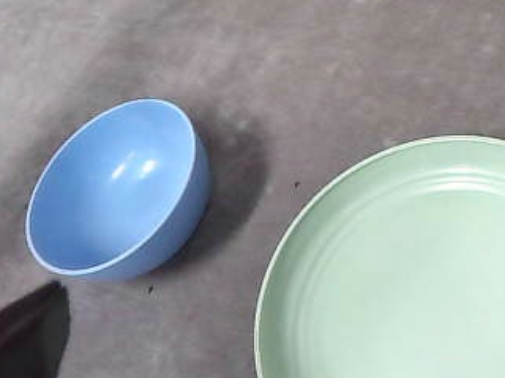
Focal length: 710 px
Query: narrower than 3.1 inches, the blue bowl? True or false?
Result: False
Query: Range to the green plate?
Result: The distance between the lens and the green plate is 15 inches.
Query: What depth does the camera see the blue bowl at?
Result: The estimated depth of the blue bowl from the camera is 21 inches.
